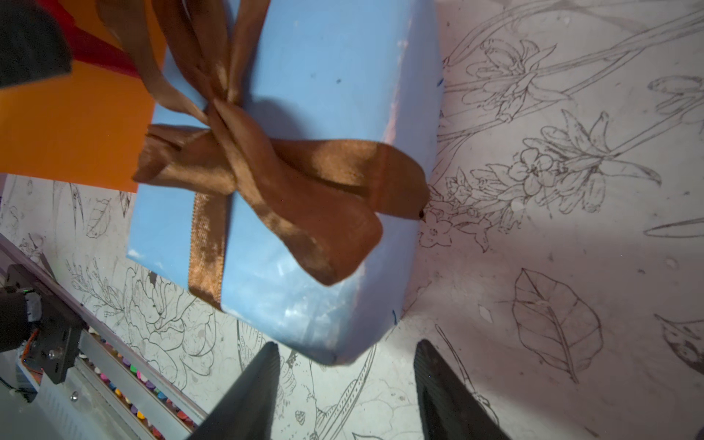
[request] The spot at column 492, row 312 closer than 0.05 m to the lens? Format: JSON
[reply] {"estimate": false}
[request] Give the depth of the spot at column 268, row 170 relative to the camera. I need it in m. Format: JSON
[reply] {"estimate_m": 0.072}
[request] Does the spot at column 244, row 155 appear deeper in the image than the spot at column 242, row 301? Format: JSON
[reply] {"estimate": false}
[request] Is the spot at column 615, row 407 more distant from the camera than 0.2 m? Format: JSON
[reply] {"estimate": false}
[request] How long would a straight line from the spot at column 492, row 312 to the spot at column 242, row 301 be? I need it in m. Format: JSON
[reply] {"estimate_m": 0.123}
[request] Does the camera see the spot at column 202, row 327 from a shorter distance than the spot at column 354, row 241? Format: JSON
[reply] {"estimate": false}
